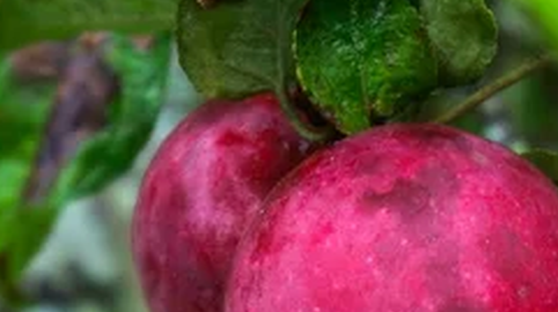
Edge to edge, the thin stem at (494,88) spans 0.2 cm.
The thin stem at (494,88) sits 41.1 cm from the camera.
